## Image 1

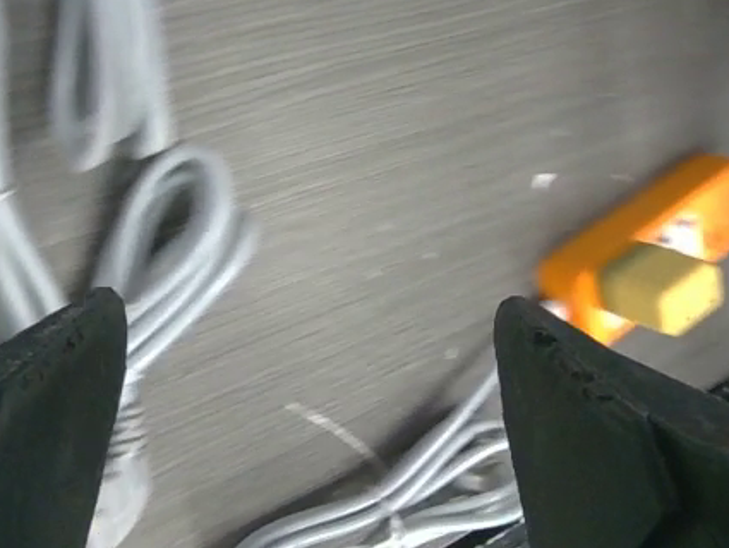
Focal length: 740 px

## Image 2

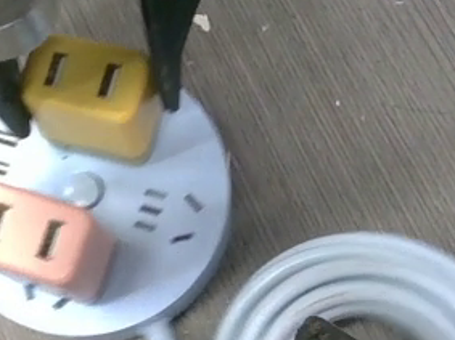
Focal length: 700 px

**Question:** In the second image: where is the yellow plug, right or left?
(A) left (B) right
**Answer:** A

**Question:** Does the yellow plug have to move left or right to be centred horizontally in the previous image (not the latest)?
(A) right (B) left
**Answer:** B

